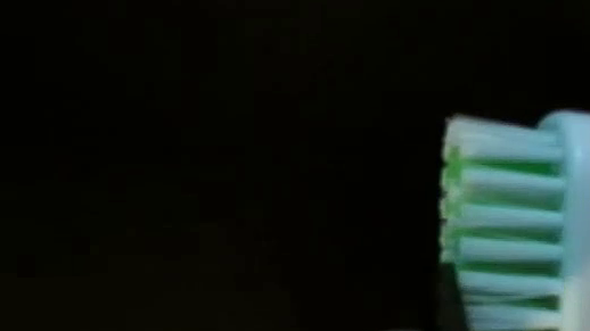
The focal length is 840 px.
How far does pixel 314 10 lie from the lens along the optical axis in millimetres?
285

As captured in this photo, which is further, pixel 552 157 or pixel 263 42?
pixel 263 42

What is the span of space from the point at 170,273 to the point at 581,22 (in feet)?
0.62

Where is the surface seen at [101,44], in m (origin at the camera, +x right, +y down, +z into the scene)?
(-0.057, -0.036, 0.259)

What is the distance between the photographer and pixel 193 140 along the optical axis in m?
0.28

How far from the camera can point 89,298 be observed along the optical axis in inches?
10.73

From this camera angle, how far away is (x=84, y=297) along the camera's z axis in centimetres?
27.2

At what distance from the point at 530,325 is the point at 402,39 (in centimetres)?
16.6

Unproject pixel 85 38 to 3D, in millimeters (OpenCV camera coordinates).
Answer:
(-61, -37, 257)

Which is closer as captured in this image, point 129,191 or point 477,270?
point 477,270

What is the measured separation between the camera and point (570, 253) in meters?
0.15

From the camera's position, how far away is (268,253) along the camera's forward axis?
0.969 ft

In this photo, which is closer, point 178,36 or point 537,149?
point 537,149

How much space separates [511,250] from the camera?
0.507 feet

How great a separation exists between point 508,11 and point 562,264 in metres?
0.18

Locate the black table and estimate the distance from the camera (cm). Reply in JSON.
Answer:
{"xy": [148, 102], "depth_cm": 26.8}

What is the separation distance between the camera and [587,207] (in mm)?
153

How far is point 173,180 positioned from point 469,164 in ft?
0.46
